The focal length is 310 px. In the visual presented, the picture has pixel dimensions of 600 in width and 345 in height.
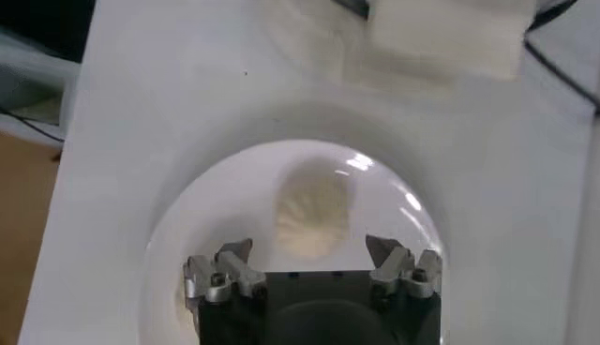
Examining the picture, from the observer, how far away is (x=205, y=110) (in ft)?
1.067

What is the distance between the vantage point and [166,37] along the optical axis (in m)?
0.321

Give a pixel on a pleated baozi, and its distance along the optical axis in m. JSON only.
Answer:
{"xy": [312, 216], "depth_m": 0.298}

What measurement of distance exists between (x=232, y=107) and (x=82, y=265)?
0.712 feet

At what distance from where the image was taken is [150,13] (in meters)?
0.320

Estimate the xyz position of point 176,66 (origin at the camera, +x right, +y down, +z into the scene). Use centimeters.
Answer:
(-13.1, -11.7, 32.2)

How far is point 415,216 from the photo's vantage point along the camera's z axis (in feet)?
1.091

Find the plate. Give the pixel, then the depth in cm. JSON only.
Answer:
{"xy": [216, 225], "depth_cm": 31.4}

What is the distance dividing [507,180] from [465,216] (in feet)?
0.235

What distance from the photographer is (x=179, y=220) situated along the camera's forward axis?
0.300m

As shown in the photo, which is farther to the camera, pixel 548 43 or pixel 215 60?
pixel 548 43

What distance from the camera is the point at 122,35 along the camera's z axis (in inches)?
12.40

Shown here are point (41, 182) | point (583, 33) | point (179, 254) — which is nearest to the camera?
point (179, 254)

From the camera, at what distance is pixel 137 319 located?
0.289 meters

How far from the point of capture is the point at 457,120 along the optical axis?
1.205 feet

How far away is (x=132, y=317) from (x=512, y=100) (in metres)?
0.496

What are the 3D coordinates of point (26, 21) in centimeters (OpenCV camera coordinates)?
(-58.1, -33.1, 64.7)

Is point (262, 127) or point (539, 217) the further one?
point (539, 217)
